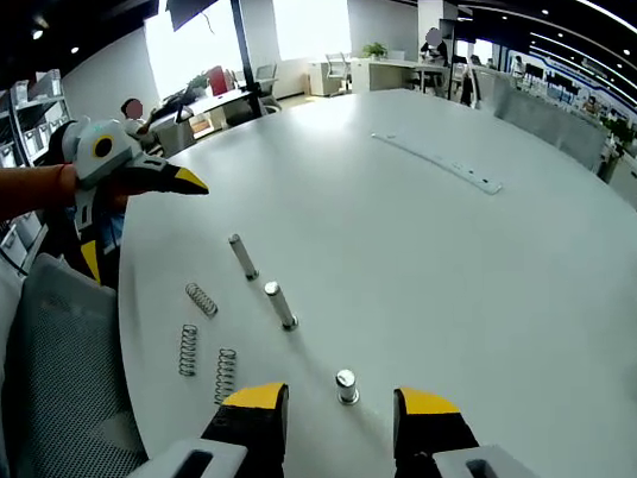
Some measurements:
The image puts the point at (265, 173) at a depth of 0.450 meters.
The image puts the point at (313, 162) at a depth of 0.455 meters.
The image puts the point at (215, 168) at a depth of 0.511 meters.
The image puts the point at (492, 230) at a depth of 0.282 meters.
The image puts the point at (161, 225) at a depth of 0.386 meters.
